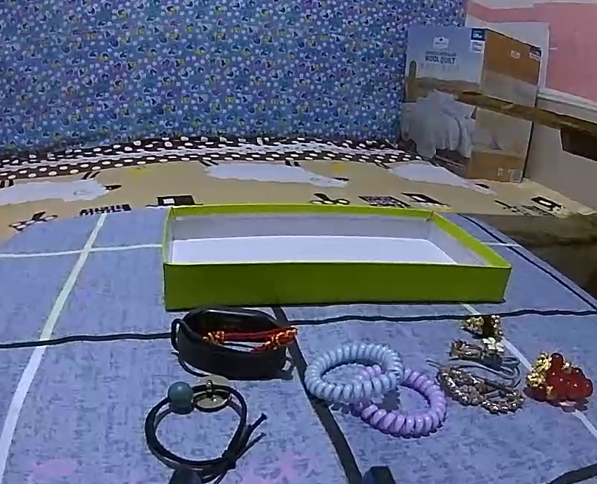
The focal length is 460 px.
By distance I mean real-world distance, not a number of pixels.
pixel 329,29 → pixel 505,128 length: 0.7 meters
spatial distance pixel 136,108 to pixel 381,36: 0.9 meters
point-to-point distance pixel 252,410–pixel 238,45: 1.5 meters
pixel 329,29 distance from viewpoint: 1.5 meters
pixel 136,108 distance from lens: 1.4 meters
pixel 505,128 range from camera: 1.4 meters
